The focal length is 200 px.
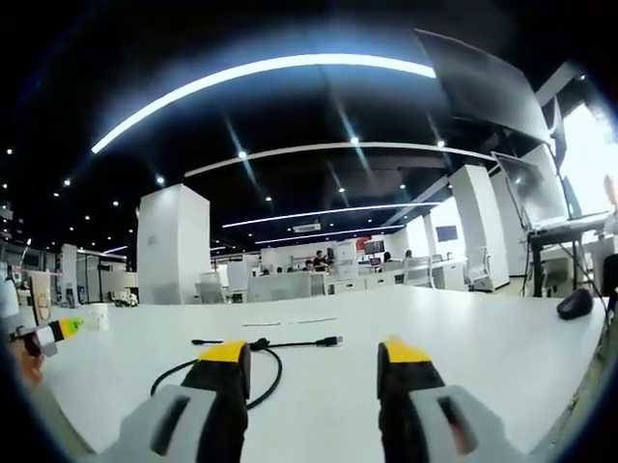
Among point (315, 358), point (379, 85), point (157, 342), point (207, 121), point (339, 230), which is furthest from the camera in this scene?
point (339, 230)

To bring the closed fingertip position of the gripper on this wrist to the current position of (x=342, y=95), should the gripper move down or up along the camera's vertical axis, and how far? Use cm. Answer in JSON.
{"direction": "up", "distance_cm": 197.7}

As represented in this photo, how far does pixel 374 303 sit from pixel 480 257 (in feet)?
9.73

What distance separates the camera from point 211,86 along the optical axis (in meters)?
1.57

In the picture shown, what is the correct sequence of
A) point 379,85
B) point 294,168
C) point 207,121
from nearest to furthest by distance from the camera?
point 379,85, point 207,121, point 294,168

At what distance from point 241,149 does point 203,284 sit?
7.182ft

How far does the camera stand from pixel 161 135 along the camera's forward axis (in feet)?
6.68

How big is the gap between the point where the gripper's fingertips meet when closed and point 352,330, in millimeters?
355

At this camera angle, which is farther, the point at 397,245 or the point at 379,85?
the point at 397,245

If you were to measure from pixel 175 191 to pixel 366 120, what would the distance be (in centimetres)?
322.5

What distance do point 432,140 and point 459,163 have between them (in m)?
1.18

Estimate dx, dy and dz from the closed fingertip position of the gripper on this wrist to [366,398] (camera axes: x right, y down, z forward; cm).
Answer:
(4.8, 10.9, 4.1)

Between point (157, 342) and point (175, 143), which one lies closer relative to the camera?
point (157, 342)

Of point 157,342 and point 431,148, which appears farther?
point 431,148

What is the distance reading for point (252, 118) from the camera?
2287 mm

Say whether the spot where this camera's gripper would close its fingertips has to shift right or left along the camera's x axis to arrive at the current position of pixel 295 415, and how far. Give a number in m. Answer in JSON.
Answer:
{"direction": "left", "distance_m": 0.027}

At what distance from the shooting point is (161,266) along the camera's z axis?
8.389ft

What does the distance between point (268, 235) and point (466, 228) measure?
5115mm

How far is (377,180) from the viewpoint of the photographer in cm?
445.0

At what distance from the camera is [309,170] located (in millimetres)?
3667

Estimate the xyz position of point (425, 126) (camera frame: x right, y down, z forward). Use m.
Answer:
(1.877, -1.978, 2.554)

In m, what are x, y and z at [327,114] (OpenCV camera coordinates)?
(0.224, -1.837, 2.398)

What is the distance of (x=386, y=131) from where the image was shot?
2.77 metres

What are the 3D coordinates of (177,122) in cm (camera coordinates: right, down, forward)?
(-181.9, -168.4, 192.0)

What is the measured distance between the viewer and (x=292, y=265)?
5.59 meters

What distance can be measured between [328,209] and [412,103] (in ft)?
12.83

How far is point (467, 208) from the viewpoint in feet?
10.71
